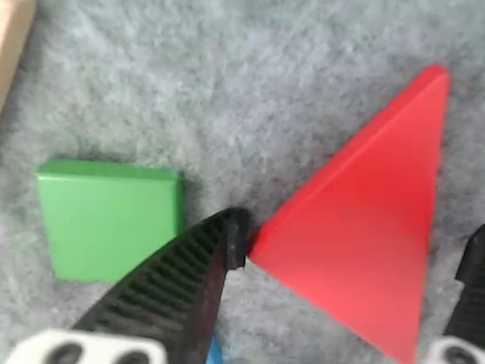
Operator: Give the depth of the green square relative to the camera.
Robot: Maybe 10.7 centimetres.
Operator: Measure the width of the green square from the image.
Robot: It measures about 3.7 centimetres.
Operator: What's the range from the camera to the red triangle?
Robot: Its depth is about 10.9 centimetres.
